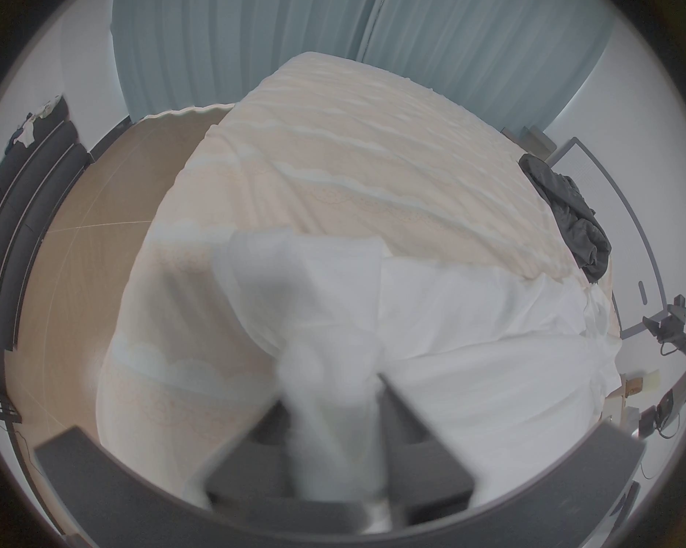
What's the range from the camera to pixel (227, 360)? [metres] That's 0.071 m.
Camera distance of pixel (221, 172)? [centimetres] Roughly 11.9 cm from the viewpoint.
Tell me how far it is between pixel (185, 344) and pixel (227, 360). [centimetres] approx 2.2 cm
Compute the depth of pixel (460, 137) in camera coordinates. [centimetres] 31.3 cm or so.
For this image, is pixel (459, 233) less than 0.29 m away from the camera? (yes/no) yes
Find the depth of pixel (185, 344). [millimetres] About 68 mm.
